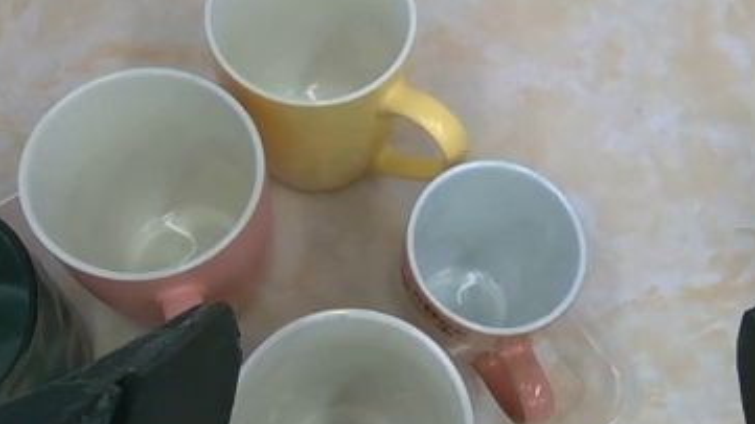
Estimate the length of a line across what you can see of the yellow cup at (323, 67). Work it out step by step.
Real size: about 7.2 cm
Edges: (241, 100), (412, 32)
Apparent size = sqrt((412 - 241)^2 + (100 - 32)^2) = 184 px
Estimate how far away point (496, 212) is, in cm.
36.8
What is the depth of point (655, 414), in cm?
41.1
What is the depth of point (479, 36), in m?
0.477
